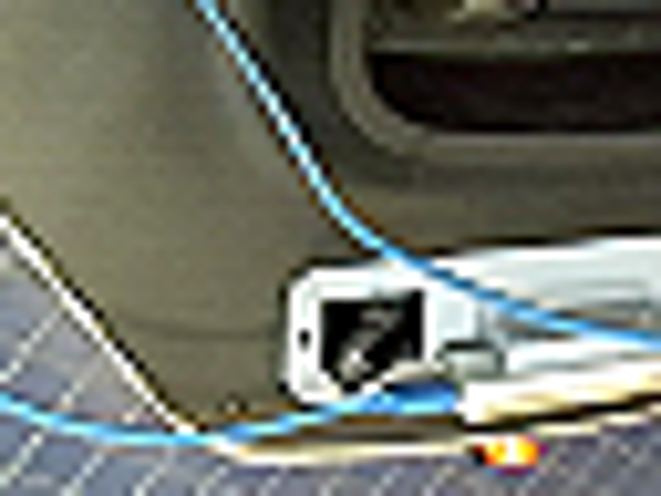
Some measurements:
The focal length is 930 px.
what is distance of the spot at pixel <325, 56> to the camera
30.1 centimetres
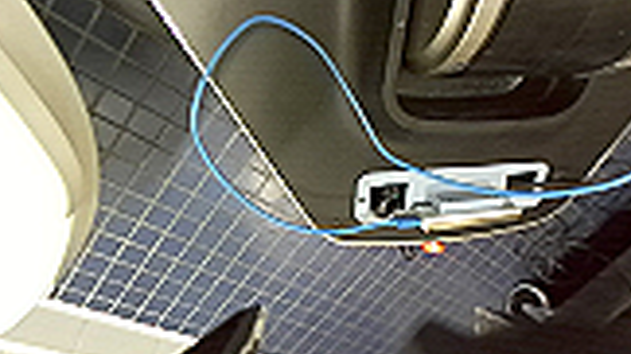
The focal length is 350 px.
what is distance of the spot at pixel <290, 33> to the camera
28.1 centimetres
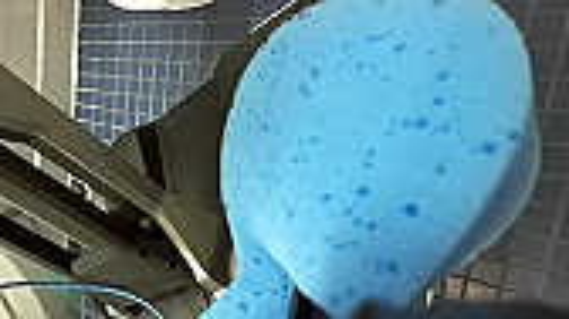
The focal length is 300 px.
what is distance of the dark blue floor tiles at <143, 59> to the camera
82.9 centimetres
